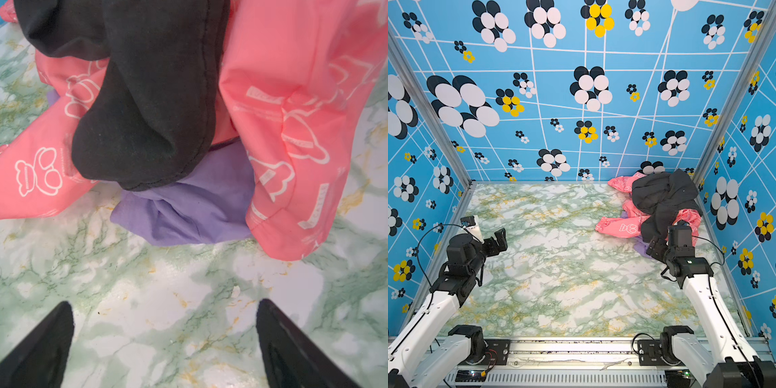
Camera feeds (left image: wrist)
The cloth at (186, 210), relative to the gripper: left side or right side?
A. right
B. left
A. right
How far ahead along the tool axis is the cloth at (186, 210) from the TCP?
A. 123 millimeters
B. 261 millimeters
A. 123 millimeters
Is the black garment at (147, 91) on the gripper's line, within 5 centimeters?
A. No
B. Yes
A. No
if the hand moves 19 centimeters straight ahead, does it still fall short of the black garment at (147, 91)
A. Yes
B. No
B. No
